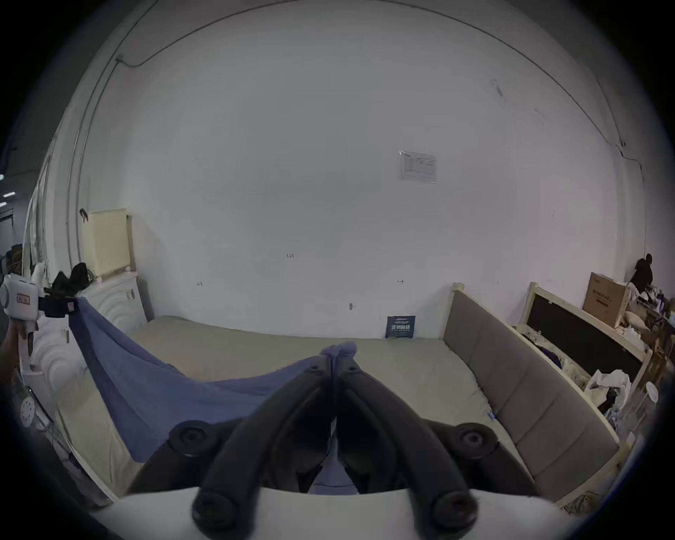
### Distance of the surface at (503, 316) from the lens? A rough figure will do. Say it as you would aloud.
One thousand one hundred thirty-seven millimetres.

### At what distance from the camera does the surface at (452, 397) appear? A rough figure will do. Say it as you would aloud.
Six hundred one millimetres.

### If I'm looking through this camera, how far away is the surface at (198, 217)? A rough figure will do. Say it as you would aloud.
Nine hundred eighty-eight millimetres.

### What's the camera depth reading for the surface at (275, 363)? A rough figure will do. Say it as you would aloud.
Eight hundred fifty-two millimetres.

